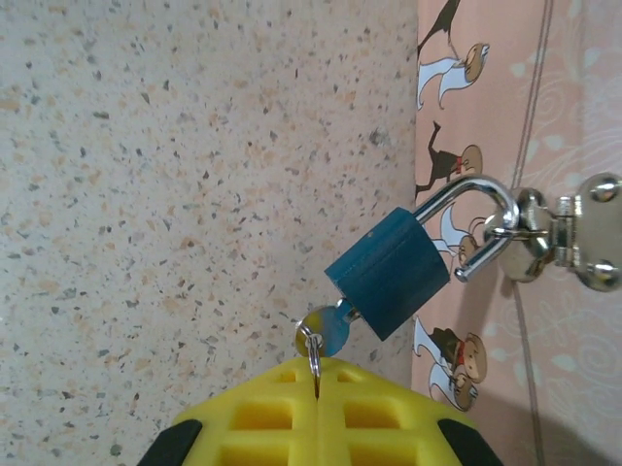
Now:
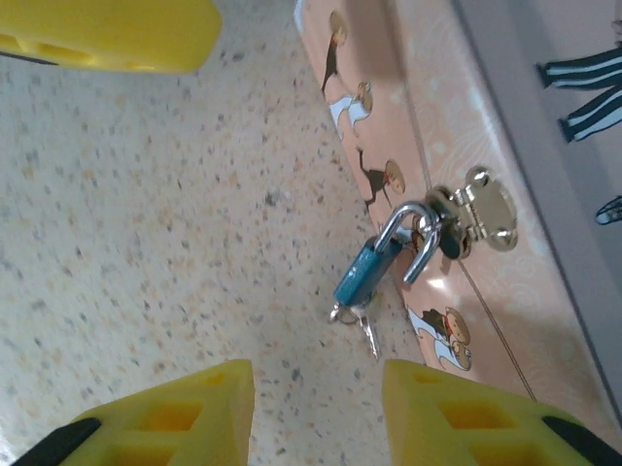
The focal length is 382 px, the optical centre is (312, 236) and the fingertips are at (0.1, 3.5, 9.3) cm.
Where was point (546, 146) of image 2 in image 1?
out of view
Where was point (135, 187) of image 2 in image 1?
[253, 51]
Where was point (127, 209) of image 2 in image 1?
[236, 69]
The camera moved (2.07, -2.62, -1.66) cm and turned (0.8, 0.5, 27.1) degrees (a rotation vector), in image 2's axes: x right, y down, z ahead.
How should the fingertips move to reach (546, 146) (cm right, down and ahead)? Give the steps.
In image 1: out of view, so can't triangulate
Depth by eye ≈ 9.1 cm
Right of the camera = (x − centre x) × depth / focal length = (546 − 312) × 9.1 / 382 = 5.6 cm
Down from the camera = (y − centre y) × depth / focal length = (146 − 236) × 9.1 / 382 = -2.1 cm
Offset = (right, down, depth) − fingertips = (5.6, -2.1, 9.1) − (0.1, 3.5, 9.3) = (5.5, -5.6, -0.2) cm
Between the fingers? no
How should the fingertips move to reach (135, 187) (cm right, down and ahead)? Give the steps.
In image 1: (253, 51)
Lens distortion: small
Without the rotation = (253, 51) rotated by (-0.8, -0.5, -27.1) degrees = (174, 105)
Parallax in y = 105 − 187 = -82 px
Pixels from centre = 105 − 236 = -131 px
Depth = (focal length × move down − pixels from centre × move ahead) / parallax = (382 × (-2.62) − (-131) × (-1.66)) / (-82) = (-1000.84 − 217.46) / (-82) = -1218.3 / (-82) = 14.9 cm
Right of the camera = (x − centre x) × depth / focal length = (135 − 312) × 14.9 / 382 = -6.9 cm
Down from the camera = (y − centre y) × depth / focal length = (187 − 236) × 14.9 / 382 = -1.9 cm
Offset = (right, down, depth) − fingertips = (-6.9, -1.9, 14.9) − (0.1, 3.5, 9.3) = (-7.0, -5.4, 5.6) cm
Between the fingers? no
